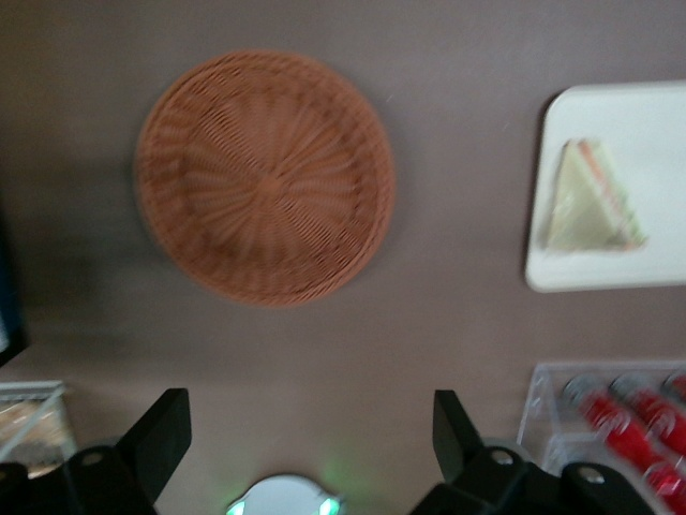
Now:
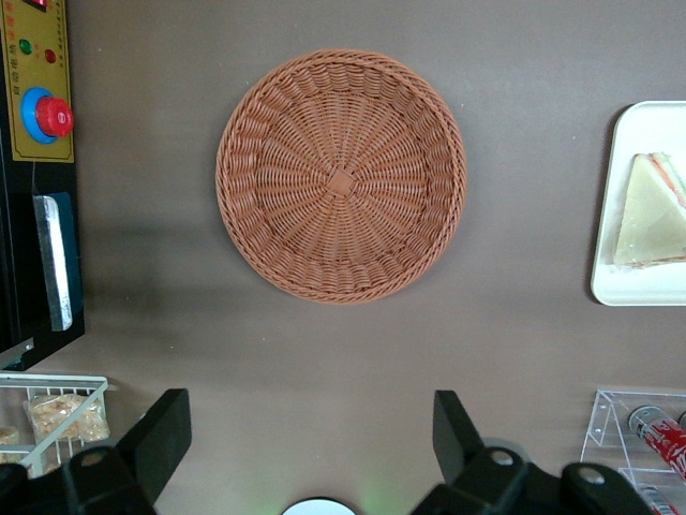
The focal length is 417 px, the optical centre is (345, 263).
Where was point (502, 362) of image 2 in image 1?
[444, 345]
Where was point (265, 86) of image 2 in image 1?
[178, 91]
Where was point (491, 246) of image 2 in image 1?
[427, 238]
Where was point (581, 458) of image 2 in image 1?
[521, 428]
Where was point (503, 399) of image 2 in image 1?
[447, 379]
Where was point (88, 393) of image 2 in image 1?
[44, 398]
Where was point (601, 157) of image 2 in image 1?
[534, 145]
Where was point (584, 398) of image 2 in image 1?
[523, 373]
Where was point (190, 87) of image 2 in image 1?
[101, 91]
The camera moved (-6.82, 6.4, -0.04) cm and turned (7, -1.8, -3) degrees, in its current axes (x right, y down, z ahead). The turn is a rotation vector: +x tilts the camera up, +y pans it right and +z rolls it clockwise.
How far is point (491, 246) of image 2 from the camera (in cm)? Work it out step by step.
Same point in image 1: (427, 238)
Lens distortion: small
With the camera's turn undone = (427, 238) rotated by (-7, 1.8, 3) degrees = (441, 294)
Shift in x = 441 - 491 = -50 px
Pixels from centre = 441 - 345 = 96 px
Depth = (focal length * move right - pixels from centre * move ahead) / shift = (417 * (-6.82) - 96 * (-0.04)) / (-50) = (-2843.94 - (-3.84)) / (-50) = -2840.1 / (-50) = 56.8 cm
